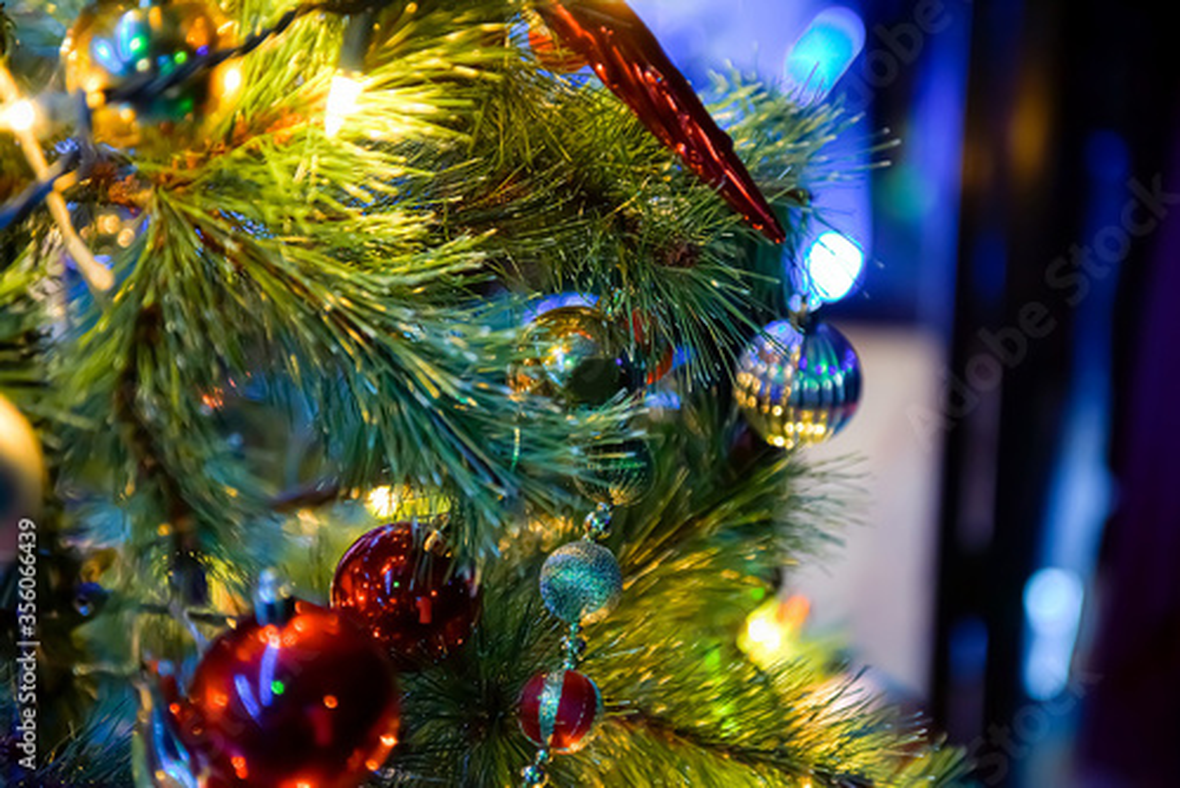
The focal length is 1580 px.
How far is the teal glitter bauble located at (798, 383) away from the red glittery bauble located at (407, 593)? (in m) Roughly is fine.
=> Roughly 0.23 m.
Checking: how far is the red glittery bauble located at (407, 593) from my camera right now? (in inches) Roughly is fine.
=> I'd estimate 26 in.
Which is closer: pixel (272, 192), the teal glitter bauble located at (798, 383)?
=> Pixel (272, 192) is the nearer one.
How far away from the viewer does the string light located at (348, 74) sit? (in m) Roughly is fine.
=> The string light located at (348, 74) sits about 0.59 m away.
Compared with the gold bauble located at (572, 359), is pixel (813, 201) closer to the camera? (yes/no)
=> No
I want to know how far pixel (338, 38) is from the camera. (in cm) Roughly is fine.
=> Estimated at 59 cm.
